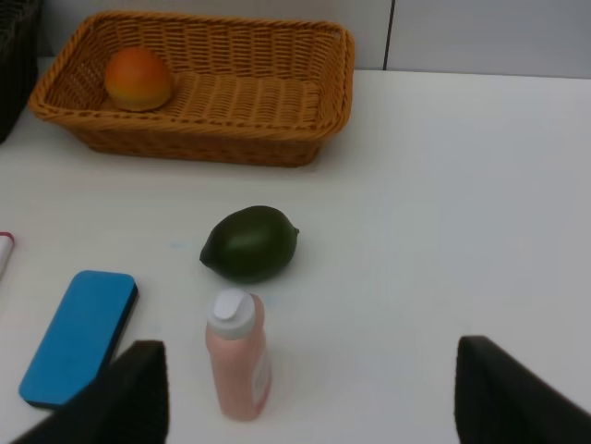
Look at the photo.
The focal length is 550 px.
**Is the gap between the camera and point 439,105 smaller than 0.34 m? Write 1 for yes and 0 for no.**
0

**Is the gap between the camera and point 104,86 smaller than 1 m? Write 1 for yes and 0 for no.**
1

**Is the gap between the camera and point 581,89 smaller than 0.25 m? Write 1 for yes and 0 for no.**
0

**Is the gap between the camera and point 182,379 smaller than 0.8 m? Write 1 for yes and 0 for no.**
1

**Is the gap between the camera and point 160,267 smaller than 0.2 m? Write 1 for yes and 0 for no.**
0

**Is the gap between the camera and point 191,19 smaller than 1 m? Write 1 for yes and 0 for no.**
1

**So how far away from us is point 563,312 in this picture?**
0.432 m

